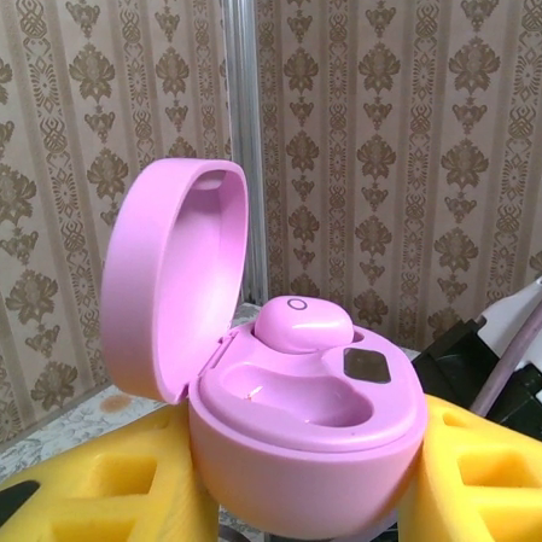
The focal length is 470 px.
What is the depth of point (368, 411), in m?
0.073
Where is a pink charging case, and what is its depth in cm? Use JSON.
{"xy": [342, 468], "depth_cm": 6.1}
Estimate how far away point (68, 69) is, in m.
0.596
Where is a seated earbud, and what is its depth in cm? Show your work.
Pixel: (296, 325)
Endpoints: (255, 324), (353, 324)
Size in pixels = 353 - 255 = 98 px
True size: about 2.0 cm
Depth = focal length * true size / size in pixels = 470 * 2.0 / 98 = 9.6 cm
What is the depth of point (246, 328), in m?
0.100
